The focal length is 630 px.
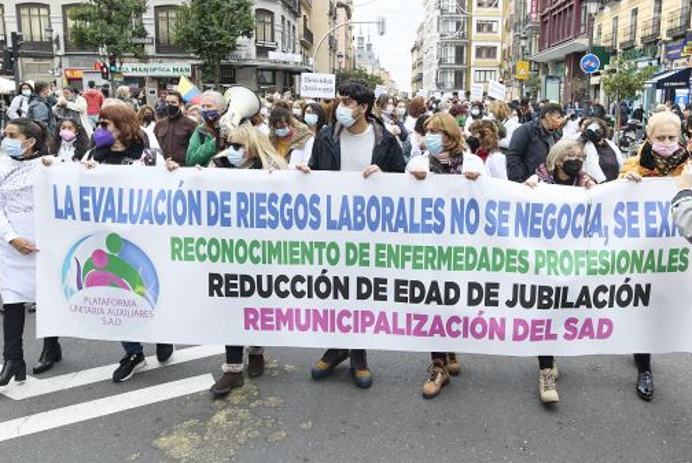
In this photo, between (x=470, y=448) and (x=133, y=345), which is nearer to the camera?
(x=470, y=448)

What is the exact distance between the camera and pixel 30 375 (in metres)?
4.62

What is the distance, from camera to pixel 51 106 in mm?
13613

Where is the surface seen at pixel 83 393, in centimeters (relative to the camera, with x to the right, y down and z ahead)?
(-166, 103, 432)

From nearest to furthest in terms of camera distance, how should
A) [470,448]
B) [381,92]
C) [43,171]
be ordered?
[470,448] → [43,171] → [381,92]

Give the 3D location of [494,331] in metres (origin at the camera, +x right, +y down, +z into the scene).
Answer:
(0.95, 0.63, 3.92)

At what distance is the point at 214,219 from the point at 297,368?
1285mm

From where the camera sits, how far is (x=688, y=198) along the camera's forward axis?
2807 mm

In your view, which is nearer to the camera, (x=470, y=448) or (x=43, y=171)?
(x=470, y=448)

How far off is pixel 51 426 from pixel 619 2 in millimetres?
35299

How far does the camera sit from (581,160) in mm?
4009

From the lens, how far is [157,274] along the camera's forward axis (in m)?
4.20

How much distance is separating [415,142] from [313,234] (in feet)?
19.4

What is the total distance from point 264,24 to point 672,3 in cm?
2493

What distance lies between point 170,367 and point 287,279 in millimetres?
1268

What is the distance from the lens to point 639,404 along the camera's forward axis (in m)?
3.89

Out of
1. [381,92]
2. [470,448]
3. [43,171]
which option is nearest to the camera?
[470,448]

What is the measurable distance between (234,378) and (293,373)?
46cm

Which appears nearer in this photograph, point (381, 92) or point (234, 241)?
point (234, 241)

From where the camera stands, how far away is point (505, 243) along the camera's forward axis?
12.5 feet

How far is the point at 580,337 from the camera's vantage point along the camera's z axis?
3858 mm

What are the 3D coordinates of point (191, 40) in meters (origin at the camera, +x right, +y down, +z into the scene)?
(-8.01, -10.13, 33.55)

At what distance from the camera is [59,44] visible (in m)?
38.0
